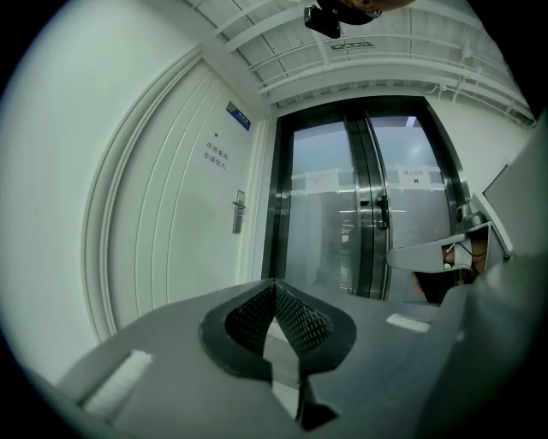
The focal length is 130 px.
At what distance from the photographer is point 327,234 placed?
1.059m

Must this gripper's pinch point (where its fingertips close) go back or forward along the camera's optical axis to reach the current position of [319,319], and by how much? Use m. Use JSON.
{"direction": "back", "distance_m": 0.062}

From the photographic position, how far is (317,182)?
1.194 metres

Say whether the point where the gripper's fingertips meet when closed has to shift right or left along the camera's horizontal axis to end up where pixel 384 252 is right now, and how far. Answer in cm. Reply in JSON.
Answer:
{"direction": "right", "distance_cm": 82.5}

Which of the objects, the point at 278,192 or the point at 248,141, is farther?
the point at 278,192

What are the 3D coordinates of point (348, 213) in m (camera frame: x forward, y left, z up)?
(0.996, -0.639, 0.032)

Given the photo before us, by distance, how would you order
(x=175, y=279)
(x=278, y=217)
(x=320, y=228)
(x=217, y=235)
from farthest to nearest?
(x=278, y=217) → (x=320, y=228) → (x=217, y=235) → (x=175, y=279)

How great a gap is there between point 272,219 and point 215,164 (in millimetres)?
695

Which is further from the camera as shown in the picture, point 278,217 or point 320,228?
point 278,217

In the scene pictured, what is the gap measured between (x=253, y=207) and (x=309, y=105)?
4.949ft

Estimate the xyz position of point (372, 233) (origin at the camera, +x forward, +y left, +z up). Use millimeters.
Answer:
(839, -763, -122)

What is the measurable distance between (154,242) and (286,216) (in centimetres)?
106.9

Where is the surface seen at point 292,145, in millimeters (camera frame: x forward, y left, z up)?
(1419, -232, 868)

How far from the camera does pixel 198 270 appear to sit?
65.7cm

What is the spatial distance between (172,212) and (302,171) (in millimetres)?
1199

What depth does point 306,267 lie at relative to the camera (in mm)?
1093

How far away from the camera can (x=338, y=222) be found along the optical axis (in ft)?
3.373

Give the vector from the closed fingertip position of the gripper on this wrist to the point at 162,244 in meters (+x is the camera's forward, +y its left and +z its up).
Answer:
(0.388, 0.536, -0.076)

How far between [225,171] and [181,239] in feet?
1.752

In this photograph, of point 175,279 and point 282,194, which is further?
point 282,194

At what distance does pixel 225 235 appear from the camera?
2.802ft

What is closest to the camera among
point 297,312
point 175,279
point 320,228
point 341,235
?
point 297,312

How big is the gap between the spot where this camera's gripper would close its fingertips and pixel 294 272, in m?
1.142

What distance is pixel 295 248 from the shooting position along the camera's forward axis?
118.4cm

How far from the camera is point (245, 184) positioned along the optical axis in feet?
3.377

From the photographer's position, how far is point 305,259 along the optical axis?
111.6 centimetres

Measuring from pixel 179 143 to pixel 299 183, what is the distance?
3.517 ft
